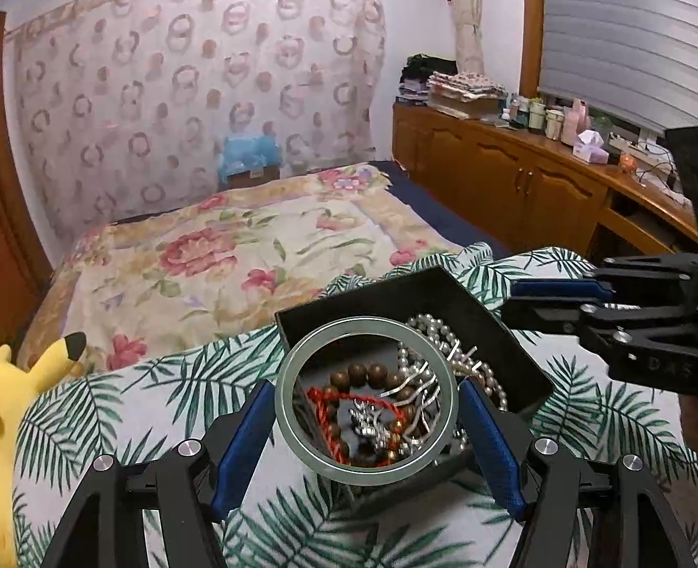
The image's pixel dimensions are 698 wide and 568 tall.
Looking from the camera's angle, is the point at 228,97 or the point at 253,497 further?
the point at 228,97

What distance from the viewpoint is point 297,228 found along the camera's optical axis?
1.00 meters

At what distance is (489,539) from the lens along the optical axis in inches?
5.09

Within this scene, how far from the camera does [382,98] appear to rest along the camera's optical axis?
191.2cm

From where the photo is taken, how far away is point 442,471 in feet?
0.45

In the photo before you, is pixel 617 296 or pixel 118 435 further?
pixel 118 435

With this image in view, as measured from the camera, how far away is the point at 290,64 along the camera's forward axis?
1.56 meters

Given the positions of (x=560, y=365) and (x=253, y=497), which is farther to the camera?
(x=560, y=365)

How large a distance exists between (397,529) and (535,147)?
4.664 feet

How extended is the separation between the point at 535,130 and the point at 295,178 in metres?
1.25

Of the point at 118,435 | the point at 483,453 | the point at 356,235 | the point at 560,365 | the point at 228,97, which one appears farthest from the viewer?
the point at 228,97

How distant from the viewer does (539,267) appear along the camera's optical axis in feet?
1.08

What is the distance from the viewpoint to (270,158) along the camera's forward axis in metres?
1.77

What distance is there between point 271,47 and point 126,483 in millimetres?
2041

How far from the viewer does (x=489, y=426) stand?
0.268ft

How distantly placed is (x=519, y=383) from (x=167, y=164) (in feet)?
6.58

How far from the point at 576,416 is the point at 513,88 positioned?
196.3cm

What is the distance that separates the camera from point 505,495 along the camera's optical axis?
6.0 cm

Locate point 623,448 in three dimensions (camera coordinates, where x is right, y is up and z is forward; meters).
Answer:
(0.209, -0.124, 0.154)

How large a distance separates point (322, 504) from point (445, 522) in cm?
7.3

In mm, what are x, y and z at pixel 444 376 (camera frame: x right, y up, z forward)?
(38, -37, 122)

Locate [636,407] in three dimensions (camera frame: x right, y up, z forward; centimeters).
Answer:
(24.5, -10.3, 17.7)

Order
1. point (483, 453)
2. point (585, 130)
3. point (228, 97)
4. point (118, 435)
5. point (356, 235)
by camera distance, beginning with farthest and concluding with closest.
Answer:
point (228, 97) > point (585, 130) > point (356, 235) > point (118, 435) > point (483, 453)
